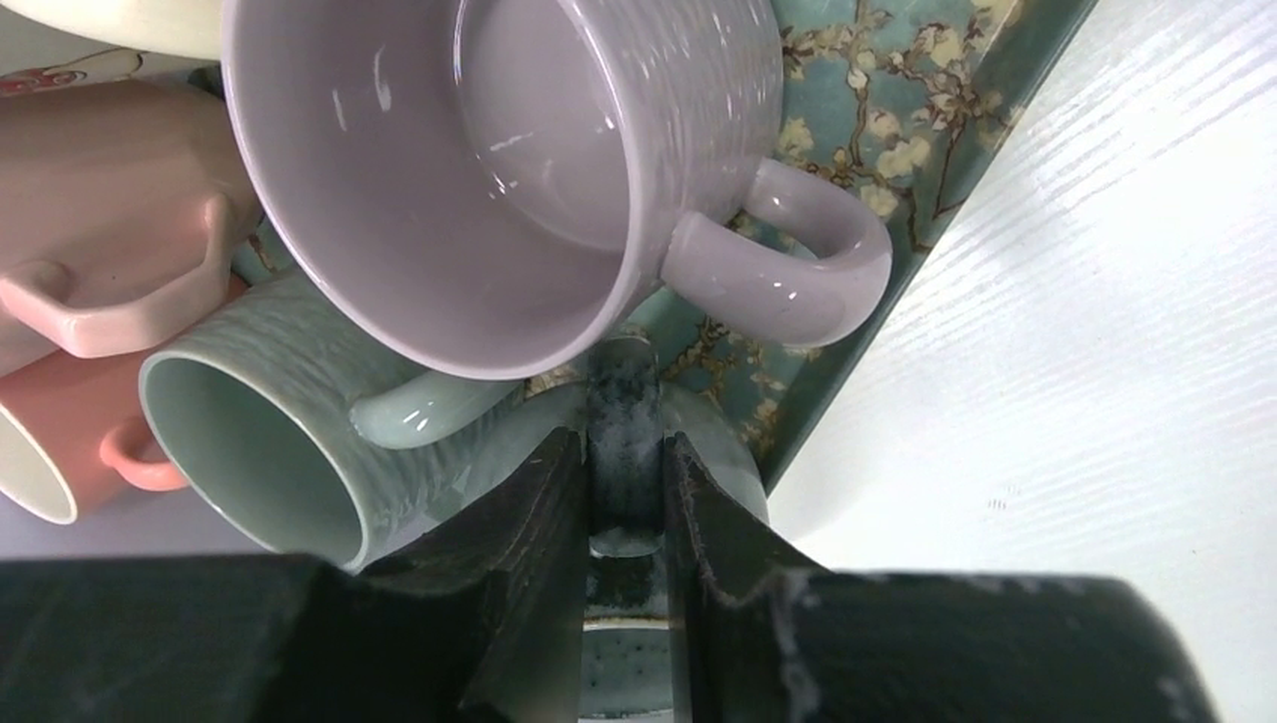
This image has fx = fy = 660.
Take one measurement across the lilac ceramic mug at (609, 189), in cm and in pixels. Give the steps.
Actual span: about 12.5 cm
Edges: (259, 189), (842, 189)
Span in pixels = 842 - 259 = 583 px
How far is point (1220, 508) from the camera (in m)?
0.188
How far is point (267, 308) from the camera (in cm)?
19.7
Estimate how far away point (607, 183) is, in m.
0.200
